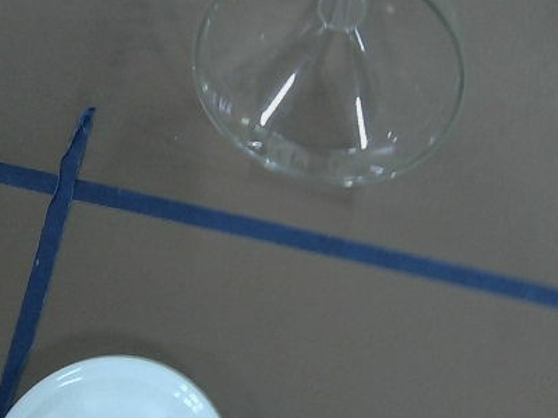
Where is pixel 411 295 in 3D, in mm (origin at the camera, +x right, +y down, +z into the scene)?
(64, 41, 312)

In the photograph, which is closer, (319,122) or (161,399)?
(161,399)

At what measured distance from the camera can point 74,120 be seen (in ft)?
0.994

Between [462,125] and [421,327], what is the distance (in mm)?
103

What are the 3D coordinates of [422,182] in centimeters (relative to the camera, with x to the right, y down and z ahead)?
(7.1, -1.3, 32.0)

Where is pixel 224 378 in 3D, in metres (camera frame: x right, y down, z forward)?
(-0.025, 0.078, 0.296)

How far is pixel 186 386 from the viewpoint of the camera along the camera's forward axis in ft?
0.923

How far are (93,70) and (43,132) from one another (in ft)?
0.125

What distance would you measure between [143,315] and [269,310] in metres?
0.059

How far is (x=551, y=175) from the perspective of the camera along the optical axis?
0.329 meters

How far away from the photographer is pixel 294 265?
1.008ft

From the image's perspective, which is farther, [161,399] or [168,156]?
[168,156]

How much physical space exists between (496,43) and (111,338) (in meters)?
0.240

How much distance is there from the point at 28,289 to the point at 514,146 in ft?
0.805

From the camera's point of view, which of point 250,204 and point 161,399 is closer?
point 161,399

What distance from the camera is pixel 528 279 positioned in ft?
1.050

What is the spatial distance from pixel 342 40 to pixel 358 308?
0.430ft

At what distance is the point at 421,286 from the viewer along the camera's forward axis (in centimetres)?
31.3

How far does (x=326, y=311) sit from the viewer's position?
0.306 meters

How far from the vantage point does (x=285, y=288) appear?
1.001ft

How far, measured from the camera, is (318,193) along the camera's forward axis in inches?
12.29
